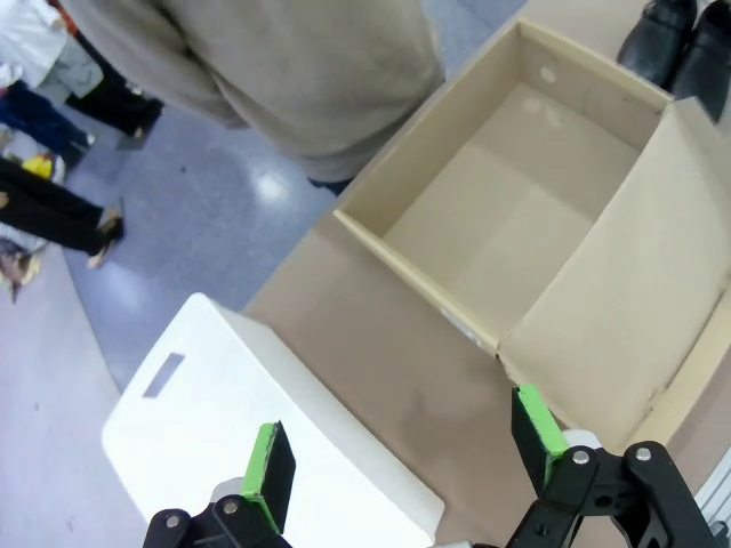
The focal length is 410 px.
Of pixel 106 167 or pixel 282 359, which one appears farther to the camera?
pixel 106 167

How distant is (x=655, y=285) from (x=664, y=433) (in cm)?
15.4

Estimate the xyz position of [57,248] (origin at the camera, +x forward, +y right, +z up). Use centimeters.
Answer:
(254.2, -234.5, 24.5)

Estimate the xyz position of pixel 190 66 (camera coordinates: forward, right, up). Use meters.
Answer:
(0.435, -0.217, 0.264)

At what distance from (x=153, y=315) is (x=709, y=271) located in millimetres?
2209

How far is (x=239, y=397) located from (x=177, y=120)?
2.42 metres

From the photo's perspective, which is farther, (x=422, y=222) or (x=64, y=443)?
(x=64, y=443)

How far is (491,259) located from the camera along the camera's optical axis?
0.47 m

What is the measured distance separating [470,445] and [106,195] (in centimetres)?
286.8

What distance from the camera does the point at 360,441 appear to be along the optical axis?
41.0cm

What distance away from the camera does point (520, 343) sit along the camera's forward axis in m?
0.33

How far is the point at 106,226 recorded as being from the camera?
7.354ft

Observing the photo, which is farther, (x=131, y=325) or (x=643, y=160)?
(x=131, y=325)

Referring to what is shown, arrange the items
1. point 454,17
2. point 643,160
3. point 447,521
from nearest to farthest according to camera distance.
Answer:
point 643,160 → point 447,521 → point 454,17

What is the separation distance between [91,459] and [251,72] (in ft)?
8.08

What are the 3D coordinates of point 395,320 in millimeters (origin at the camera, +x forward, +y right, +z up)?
(497, 36, -48)

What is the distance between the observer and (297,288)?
55.2 centimetres

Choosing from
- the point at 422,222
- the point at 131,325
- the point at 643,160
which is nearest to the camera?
the point at 643,160

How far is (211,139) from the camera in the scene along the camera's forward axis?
213.9 centimetres

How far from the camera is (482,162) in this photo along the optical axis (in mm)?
506

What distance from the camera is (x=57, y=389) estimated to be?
2159mm

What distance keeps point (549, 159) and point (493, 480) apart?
1.289 ft

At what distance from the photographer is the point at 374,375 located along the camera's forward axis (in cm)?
48.8
